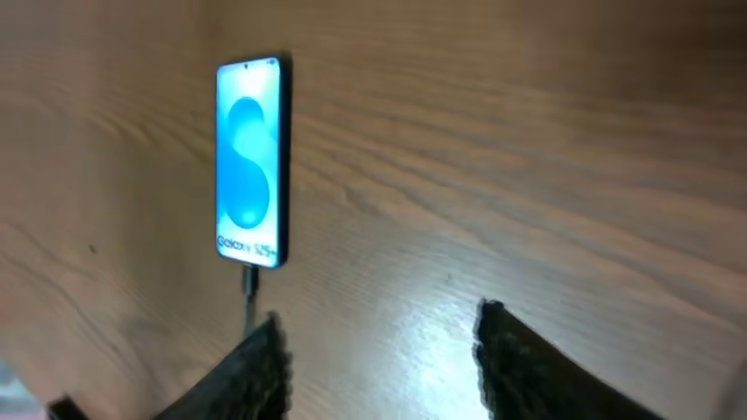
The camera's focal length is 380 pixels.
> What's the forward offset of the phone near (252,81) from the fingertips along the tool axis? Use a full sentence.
Along where the gripper points, the separation between its tips and the phone near (252,81) is 0.225 meters.
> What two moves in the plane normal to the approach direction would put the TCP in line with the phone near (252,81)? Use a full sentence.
Pointing the fingers straight at the phone near (252,81) calls for a shift of 0.090 meters to the left and 0.040 meters up.
